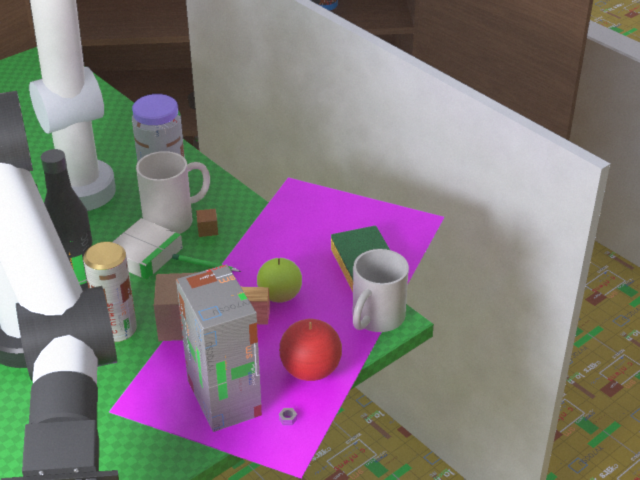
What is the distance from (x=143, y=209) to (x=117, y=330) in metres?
0.241

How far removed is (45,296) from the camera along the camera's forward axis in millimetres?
1155

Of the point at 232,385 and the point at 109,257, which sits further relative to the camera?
the point at 109,257

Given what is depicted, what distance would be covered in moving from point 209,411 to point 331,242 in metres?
0.365

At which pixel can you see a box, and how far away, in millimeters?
[148, 247], 1540 millimeters

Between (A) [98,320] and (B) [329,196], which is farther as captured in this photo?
(B) [329,196]

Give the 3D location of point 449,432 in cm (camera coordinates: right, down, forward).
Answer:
(25.6, 38.1, 215.2)

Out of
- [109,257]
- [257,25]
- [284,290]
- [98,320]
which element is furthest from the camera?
[257,25]

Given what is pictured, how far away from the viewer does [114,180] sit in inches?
66.05

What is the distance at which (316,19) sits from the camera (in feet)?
6.287

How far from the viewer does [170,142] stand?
5.281 feet

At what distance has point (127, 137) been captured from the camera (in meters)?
1.804

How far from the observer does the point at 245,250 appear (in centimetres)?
157.3

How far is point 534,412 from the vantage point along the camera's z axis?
190.7 centimetres

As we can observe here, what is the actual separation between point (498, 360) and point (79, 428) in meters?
0.999

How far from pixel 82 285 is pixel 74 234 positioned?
0.088 metres

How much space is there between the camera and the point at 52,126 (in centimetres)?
154.7

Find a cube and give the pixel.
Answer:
[207,222]

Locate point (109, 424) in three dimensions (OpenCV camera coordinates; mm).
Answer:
(-256, 224, 1322)
